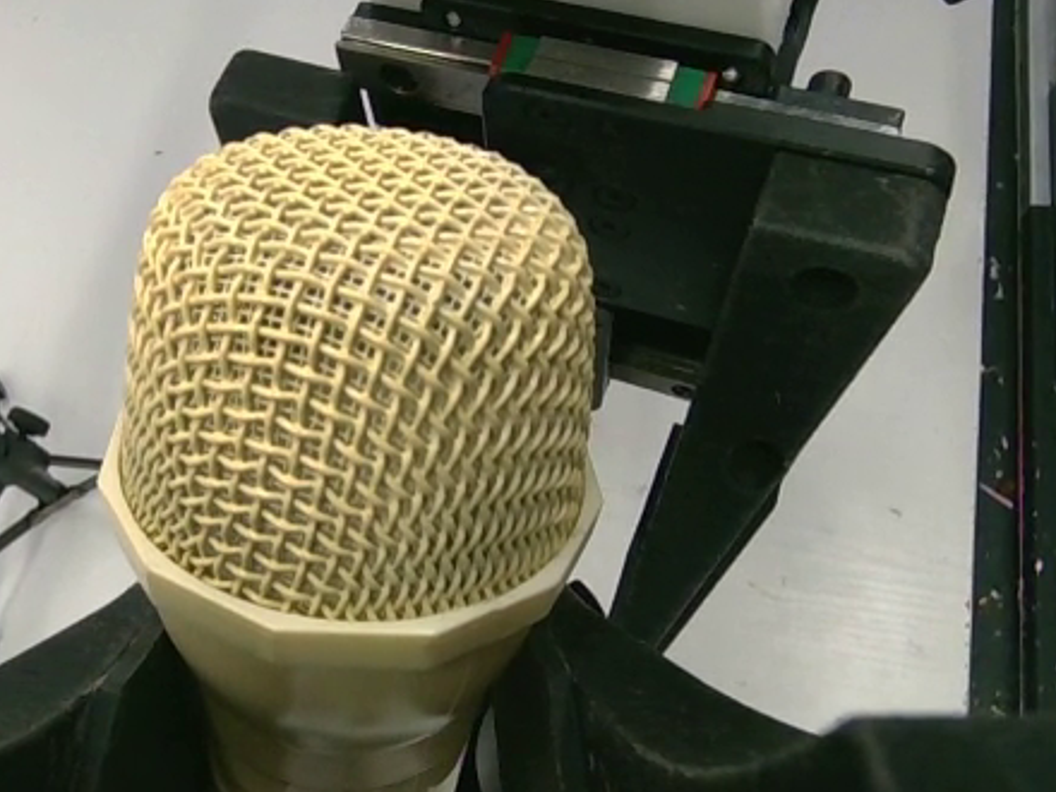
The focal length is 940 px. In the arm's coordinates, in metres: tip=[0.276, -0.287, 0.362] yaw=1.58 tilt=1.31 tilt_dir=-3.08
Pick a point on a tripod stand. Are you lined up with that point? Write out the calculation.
Tripod stand: pixel (3, 452)
Going straight down, the gripper lands at: (362, 556)
Gap right in the image ≈ -0.240 m
Gap up in the image ≈ 0.144 m
Image right, in the arm's axes = (cos(yaw), sin(yaw)) = (cos(1.58), sin(1.58)) = (-0.009, 1.000)
Image up, in the arm's axes = (-sin(yaw), cos(yaw)) = (-1.000, -0.009)
Move = gap right · image right + gap up · image up = -0.240 · (-0.009, 1.000) + 0.144 · (-1.000, -0.009) = (-0.142, -0.241) m
Target = tip + move = (0.276, -0.287) + (-0.142, -0.241) = (0.134, -0.528) m
Length of the move = √((-0.142)² + (-0.241)²) = 0.280 m
Lined up (within 0.02 m)? 0.280 ≥ 0.02, so no
